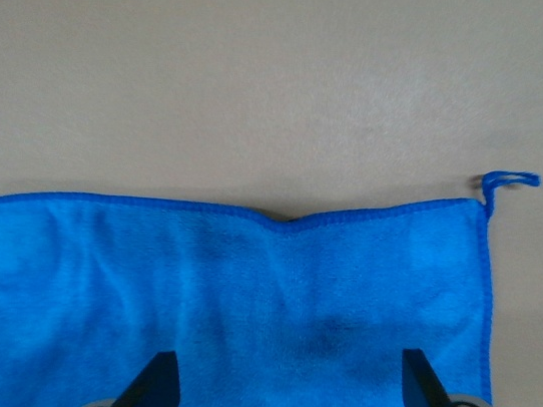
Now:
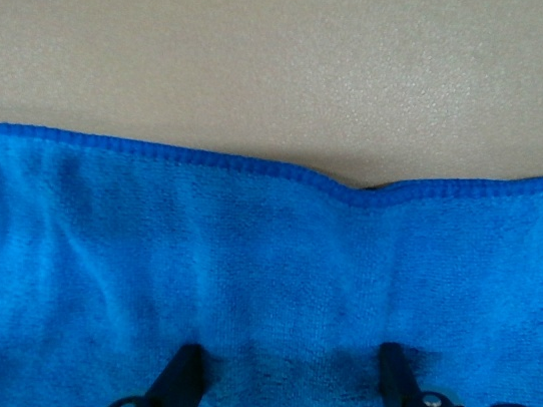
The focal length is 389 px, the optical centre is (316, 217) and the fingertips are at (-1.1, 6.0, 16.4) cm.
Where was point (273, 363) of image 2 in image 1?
[237, 342]
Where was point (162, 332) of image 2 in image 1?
[161, 324]
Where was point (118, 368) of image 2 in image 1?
[131, 352]
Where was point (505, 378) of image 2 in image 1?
[398, 343]
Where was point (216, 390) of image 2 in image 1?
[198, 364]
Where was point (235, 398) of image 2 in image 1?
[212, 366]
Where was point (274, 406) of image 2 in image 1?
[240, 374]
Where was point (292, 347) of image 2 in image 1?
[250, 330]
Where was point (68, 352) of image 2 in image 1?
[98, 342]
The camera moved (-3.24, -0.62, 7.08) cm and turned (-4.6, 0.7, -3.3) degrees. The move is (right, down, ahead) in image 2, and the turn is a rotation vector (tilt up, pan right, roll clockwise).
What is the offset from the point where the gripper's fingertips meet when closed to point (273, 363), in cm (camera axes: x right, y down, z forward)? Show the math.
Match in image 1: (237, 342)
Lens distortion: small
Without the rotation = (237, 342) rotated by (4.6, -0.7, 3.3) degrees = (228, 304)
Disparity in y = 304 - 363 = -59 px
Pixels from centre = 304 - 217 = 87 px
Depth = (focal length * move down - pixels from centre * move ahead) / disparity = (389 * (-0.62) - 87 * 7.08) / (-59) = (-241.18 - 615.96) / (-59) = -857.14 / (-59) = 14.5 cm
Right of the camera = (x - centre x) * depth / focal length = (273 - 316) * 14.5 / 389 = -1.6 cm
Down from the camera = (y - centre y) * depth / focal length = (363 - 217) * 14.5 / 389 = 5.4 cm
Offset = (right, down, depth) - fingertips = (-1.6, 5.4, 14.5) - (-1.1, 6.0, 16.4) = (-0.5, -0.6, -1.9) cm
Would closing now pinch that exact spot? yes
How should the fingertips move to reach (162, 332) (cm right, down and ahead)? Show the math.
Match in image 1: (161, 324)
Lens distortion: small
Without the rotation = (161, 324) rotated by (4.6, -0.7, 3.3) degrees = (153, 282)
Disparity in y = 282 - 332 = -50 px
Pixels from centre = 282 - 217 = 65 px
Depth = (focal length * move down - pixels from centre * move ahead) / disparity = (389 * (-0.62) - 65 * 7.08) / (-50) = (-241.18 - 460.2) / (-50) = -701.38 / (-50) = 14.0 cm
Right of the camera = (x - centre x) * depth / focal length = (162 - 316) * 14.0 / 389 = -5.5 cm
Down from the camera = (y - centre y) * depth / focal length = (332 - 217) * 14.0 / 389 = 4.1 cm
Offset = (right, down, depth) - fingertips = (-5.5, 4.1, 14.0) - (-1.1, 6.0, 16.4) = (-4.4, -1.9, -2.4) cm
Would closing now pinch that exact spot? no
